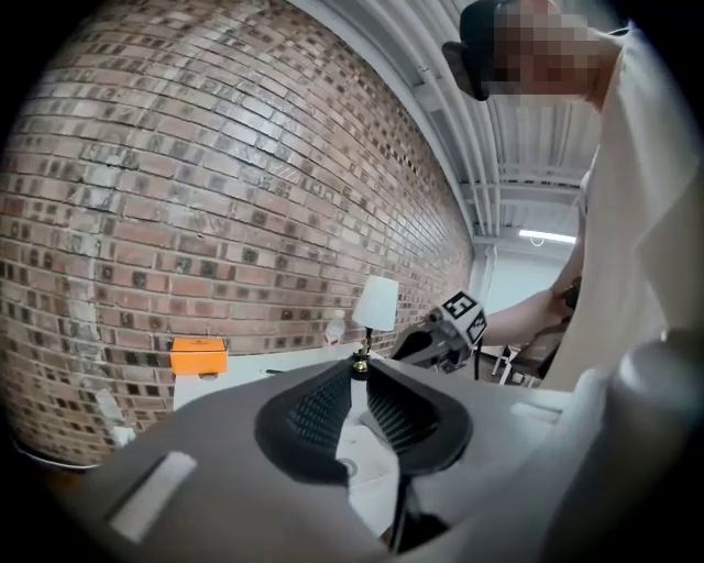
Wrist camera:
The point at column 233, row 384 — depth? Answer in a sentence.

Relative to the camera, the point at column 233, row 384 sits at a depth of 34.2 centimetres.

